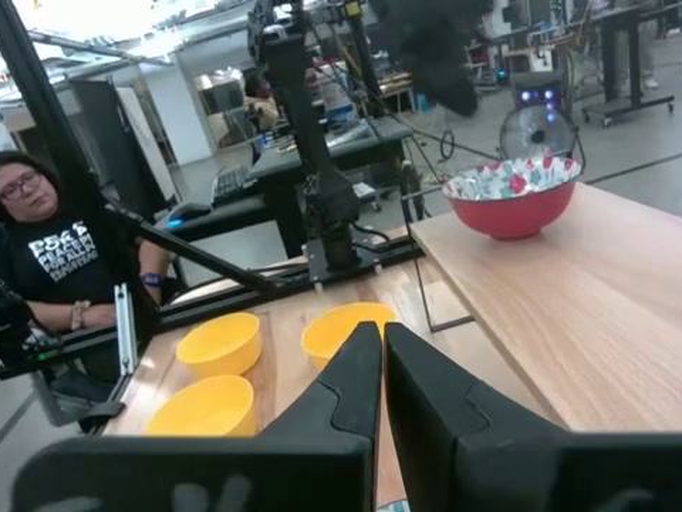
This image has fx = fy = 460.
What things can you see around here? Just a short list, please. Bowls, wooden surfaces, a robot arm, a fan, a person
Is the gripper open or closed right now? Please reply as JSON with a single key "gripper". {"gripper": "closed"}
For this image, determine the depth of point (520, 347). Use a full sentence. Relative to the camera, point (520, 347) sits at a depth of 11.7 inches.
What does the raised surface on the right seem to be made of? It seems to be made of light-coloured wood.
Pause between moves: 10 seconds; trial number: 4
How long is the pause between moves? The pause between moves is 10 seconds.
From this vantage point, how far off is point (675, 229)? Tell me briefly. The scene depth at point (675, 229) is 14.5 inches.
